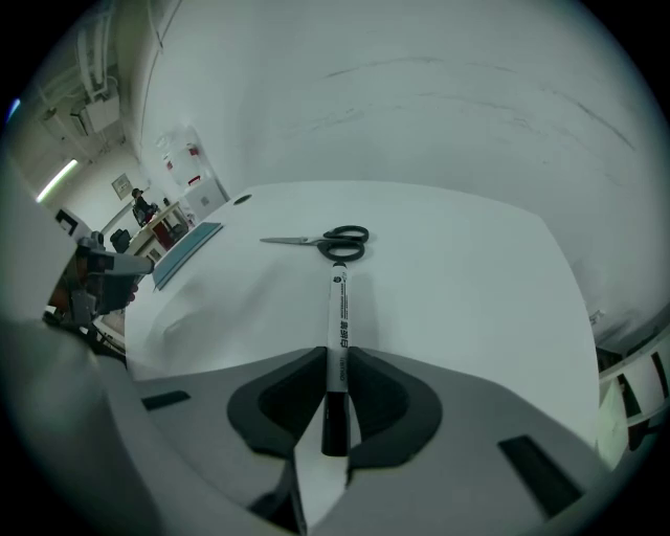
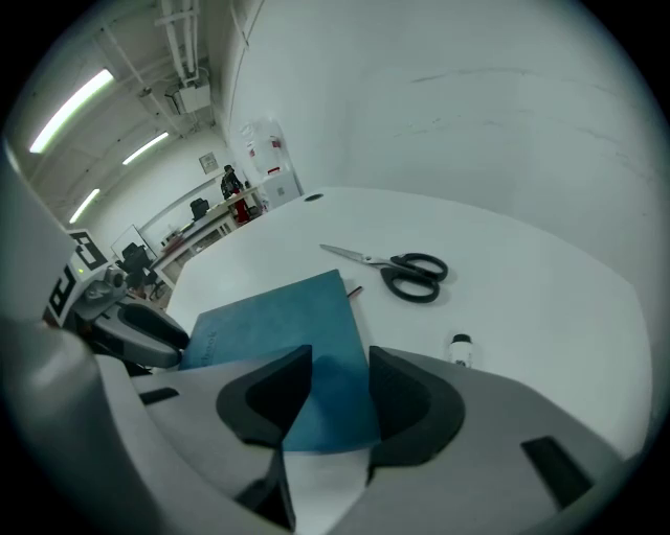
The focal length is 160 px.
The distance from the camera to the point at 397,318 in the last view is one hundred thirty millimetres.
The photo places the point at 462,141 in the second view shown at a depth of two hundred ninety-one millimetres.
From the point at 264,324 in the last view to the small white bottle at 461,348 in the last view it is one hundred seventy millimetres.
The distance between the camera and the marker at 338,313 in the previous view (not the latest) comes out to one hundred twenty-three millimetres.
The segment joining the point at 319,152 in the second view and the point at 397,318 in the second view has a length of one thousand fifteen millimetres.
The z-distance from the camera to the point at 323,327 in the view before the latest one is one hundred thirty-five millimetres.
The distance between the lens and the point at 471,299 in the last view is one hundred twenty millimetres.
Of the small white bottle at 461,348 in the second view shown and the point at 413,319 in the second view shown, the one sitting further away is the point at 413,319 in the second view shown.
